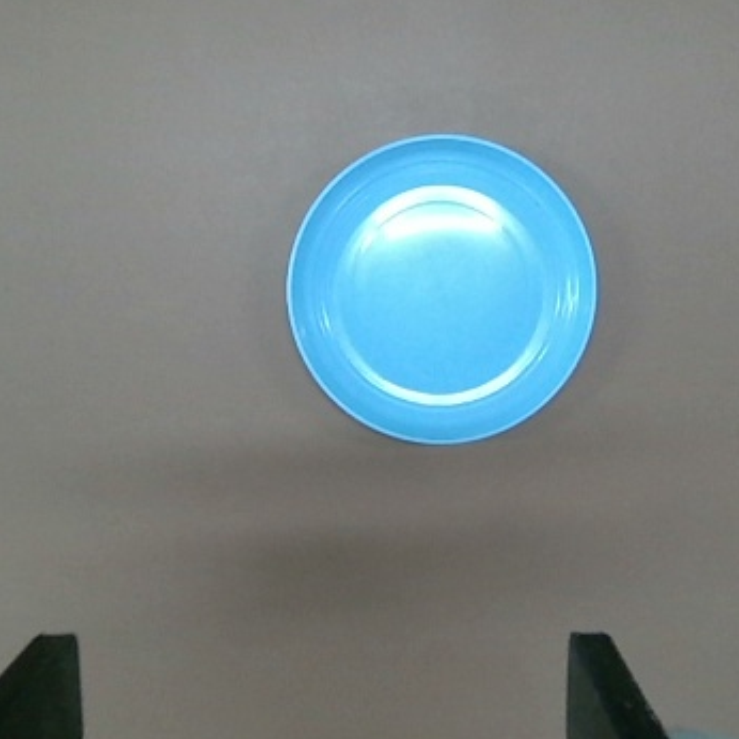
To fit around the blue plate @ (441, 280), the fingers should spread 0.196 meters.
